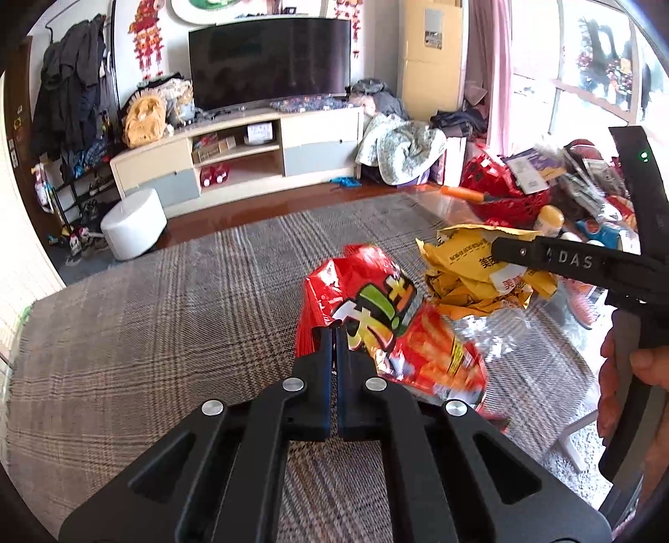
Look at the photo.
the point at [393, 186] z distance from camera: 152.7 centimeters
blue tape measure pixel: blue tape measure not found
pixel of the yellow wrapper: [468, 276]
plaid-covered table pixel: [167, 334]
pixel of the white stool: [134, 230]
